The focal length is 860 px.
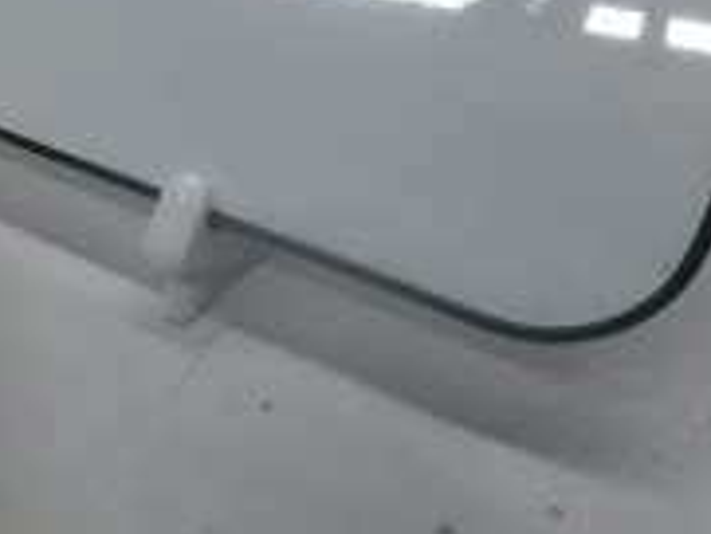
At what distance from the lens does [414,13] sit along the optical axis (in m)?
0.18

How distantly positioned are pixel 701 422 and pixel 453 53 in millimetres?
94

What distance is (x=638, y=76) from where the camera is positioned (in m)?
0.17

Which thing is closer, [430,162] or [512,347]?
[430,162]

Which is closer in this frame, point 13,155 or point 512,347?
point 512,347

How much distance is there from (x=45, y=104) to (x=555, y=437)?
0.15m

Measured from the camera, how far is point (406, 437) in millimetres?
185

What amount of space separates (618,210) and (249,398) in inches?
3.40

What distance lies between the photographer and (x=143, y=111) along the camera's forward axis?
0.657 ft

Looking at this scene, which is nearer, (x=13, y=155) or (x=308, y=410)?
(x=308, y=410)

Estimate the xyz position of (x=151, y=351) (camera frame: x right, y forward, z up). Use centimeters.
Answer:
(-4.9, 19.9, -2.0)

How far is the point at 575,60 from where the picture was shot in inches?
6.64

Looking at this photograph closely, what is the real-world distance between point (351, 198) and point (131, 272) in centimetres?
6.9

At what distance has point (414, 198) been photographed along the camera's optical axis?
17.9 cm

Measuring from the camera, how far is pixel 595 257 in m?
0.17

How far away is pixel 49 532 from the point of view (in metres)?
0.16

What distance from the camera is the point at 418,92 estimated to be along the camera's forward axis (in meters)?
0.18

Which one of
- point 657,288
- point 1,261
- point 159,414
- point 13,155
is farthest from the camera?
point 13,155

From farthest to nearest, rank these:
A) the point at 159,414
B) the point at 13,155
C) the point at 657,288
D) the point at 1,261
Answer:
the point at 13,155 > the point at 1,261 > the point at 159,414 > the point at 657,288

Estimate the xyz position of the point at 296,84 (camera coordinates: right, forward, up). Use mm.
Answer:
(-13, 187, 40)

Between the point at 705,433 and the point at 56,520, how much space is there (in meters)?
0.13

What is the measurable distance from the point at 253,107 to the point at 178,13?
32mm

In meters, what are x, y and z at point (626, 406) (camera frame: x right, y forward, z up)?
(0.058, 0.193, -0.030)
